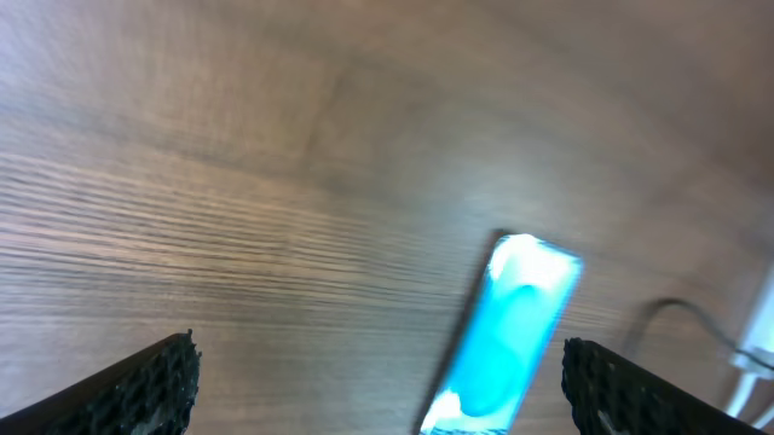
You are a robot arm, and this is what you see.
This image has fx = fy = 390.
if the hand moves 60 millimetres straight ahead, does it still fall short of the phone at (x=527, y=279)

yes

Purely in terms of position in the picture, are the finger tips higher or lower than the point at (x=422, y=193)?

The finger tips are lower in the picture.

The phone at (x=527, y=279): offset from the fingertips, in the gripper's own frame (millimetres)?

Shift 87 millimetres right, 68 millimetres down and 130 millimetres forward.

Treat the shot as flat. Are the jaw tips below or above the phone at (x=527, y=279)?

The jaw tips appear below the phone at (x=527, y=279) in the shot.

